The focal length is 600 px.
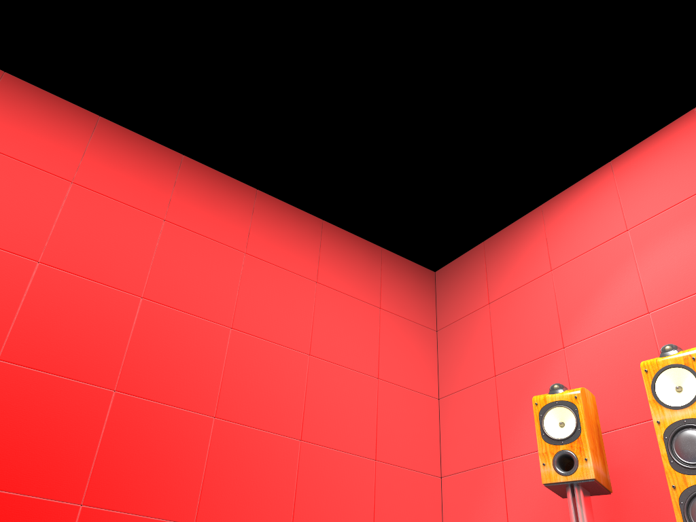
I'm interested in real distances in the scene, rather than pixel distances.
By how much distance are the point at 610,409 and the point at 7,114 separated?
333 cm

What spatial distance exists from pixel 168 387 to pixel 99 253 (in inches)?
29.9

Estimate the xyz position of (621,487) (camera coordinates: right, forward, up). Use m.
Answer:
(1.22, 2.70, -1.01)

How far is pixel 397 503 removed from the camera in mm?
3398

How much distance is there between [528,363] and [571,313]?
38 centimetres

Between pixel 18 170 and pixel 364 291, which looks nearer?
pixel 18 170

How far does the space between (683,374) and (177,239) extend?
8.19 feet

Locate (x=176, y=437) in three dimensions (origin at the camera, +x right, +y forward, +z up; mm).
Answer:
(-809, 2842, -832)

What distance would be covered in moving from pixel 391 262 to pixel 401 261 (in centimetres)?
10

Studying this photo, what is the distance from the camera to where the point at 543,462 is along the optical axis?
2.39 metres

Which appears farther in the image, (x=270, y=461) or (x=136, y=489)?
(x=270, y=461)

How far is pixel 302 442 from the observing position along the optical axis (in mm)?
3217

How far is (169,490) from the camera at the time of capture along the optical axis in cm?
272

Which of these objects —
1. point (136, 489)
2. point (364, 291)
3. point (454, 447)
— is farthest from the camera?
point (364, 291)

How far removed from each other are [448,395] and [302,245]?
1.34 m

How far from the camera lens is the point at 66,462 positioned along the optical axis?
2.53m

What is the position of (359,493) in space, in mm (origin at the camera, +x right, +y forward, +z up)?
(61, 3284, -1265)

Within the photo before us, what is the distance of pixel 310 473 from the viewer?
3167mm

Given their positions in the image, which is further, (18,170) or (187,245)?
(187,245)

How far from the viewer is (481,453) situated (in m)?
3.47

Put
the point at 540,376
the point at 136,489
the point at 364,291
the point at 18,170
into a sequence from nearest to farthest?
the point at 136,489, the point at 18,170, the point at 540,376, the point at 364,291

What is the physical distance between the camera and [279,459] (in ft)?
10.2

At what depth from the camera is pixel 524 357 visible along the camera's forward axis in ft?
11.3
